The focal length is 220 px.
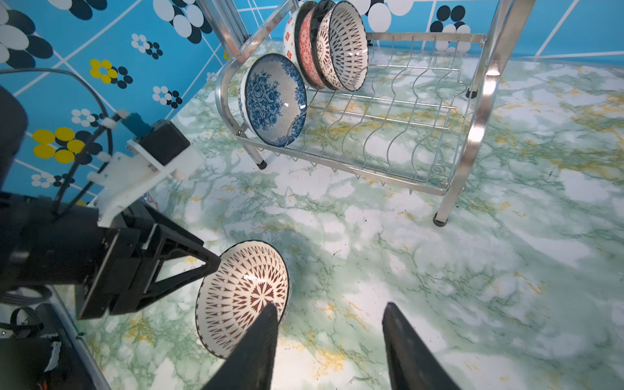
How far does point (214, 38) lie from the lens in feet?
2.185

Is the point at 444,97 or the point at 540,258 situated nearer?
the point at 540,258

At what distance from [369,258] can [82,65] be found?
2.299ft

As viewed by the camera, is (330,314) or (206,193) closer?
(330,314)

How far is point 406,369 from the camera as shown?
60 millimetres

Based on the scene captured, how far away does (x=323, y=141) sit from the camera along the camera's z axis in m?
0.402

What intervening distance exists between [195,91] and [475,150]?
0.752m

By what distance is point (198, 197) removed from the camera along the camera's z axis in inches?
15.71

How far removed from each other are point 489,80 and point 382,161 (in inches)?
7.12

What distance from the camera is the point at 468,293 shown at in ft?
0.806

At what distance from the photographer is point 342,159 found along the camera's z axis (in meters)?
0.373

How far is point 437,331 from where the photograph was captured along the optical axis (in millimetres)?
235

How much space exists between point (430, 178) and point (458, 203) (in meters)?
0.049

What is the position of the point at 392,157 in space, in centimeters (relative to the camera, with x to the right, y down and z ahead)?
(11.2, -5.1, 35.4)

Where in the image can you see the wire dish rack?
[488, 101]

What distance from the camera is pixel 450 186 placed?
0.222 metres

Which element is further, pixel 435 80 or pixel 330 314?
pixel 435 80

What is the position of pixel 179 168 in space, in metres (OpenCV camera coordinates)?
(-0.134, -0.020, 0.201)
